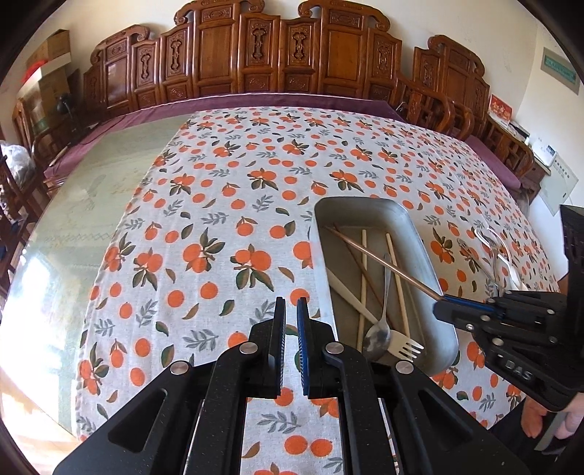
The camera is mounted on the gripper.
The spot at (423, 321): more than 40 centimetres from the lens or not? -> Nope
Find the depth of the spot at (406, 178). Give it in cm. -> Around 39.1 centimetres
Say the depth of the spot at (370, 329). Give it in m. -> Around 0.212 metres
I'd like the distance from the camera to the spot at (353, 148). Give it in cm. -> Around 43.7 centimetres
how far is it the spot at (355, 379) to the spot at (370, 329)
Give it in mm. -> Around 169 millimetres
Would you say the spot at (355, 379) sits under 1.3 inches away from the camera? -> Nope
